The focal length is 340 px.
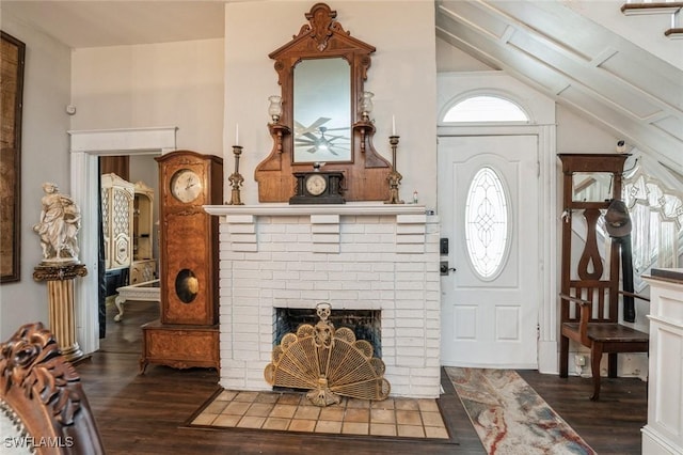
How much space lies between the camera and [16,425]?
62 centimetres

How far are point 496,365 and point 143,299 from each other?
174 inches

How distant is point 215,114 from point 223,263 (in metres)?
1.55

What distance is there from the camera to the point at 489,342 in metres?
3.14

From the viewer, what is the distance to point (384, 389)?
2504 mm

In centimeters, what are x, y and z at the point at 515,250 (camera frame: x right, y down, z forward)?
(162, 21, 312)

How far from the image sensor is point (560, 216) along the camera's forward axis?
3029 mm

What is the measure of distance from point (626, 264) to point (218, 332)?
3538mm

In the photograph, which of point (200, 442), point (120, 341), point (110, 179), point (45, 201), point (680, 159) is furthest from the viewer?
point (110, 179)

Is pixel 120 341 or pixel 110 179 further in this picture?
pixel 110 179

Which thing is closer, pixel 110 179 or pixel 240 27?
pixel 240 27

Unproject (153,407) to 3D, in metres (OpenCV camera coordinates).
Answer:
(-1.37, 1.31, 2.45)

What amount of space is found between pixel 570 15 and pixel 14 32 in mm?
4435

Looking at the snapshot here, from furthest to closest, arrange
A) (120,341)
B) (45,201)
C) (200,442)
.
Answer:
(120,341) > (45,201) > (200,442)

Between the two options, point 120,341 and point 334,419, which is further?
point 120,341

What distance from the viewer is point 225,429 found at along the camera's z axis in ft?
7.11

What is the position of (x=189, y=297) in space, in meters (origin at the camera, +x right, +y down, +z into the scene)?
(-1.36, 0.63, 3.01)

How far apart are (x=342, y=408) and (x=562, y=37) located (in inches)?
116

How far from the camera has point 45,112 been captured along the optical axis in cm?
327

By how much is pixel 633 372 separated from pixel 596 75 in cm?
252

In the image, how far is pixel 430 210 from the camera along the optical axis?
2.60 metres

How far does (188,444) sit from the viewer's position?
79.9 inches

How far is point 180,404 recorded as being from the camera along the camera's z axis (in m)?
2.49
